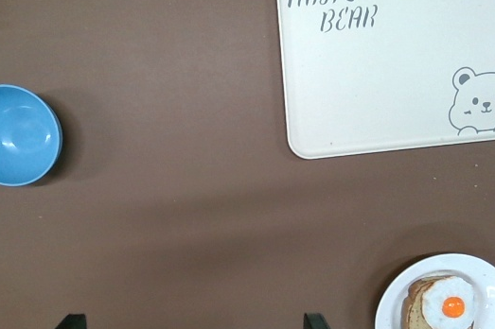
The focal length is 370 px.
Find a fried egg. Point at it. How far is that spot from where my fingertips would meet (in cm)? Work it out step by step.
Where the fingertips would meet: pixel (196, 321), depth ≈ 16.4 cm
Fried egg: pixel (449, 306), depth ≈ 56.2 cm
Ahead = object depth - fingertip depth = 56.2 - 16.4 = 39.8 cm
Right of the fingertips ≈ 36.5 cm
Down from the fingertips ≈ 13.0 cm
Total distance = √(ahead² + right² + down²) = √(39.8² + 36.5² + 13.0²) = 55.5 cm
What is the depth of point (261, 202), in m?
0.57
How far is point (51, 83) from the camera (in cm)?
52.9
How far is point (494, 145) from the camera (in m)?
0.56
